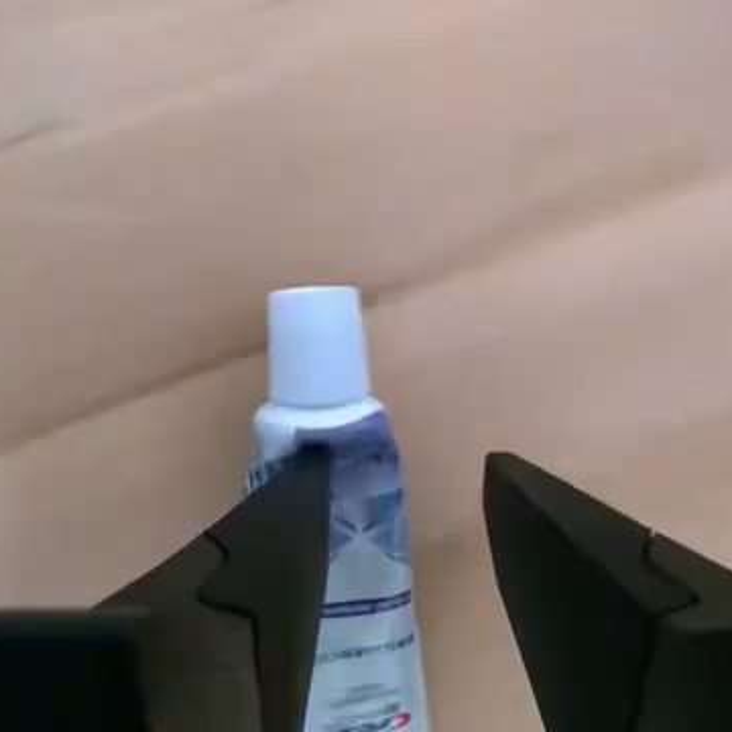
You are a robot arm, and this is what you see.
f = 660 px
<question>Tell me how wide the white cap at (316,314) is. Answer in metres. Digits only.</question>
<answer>0.017</answer>
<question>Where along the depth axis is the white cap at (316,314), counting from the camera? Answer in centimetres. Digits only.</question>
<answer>11.2</answer>
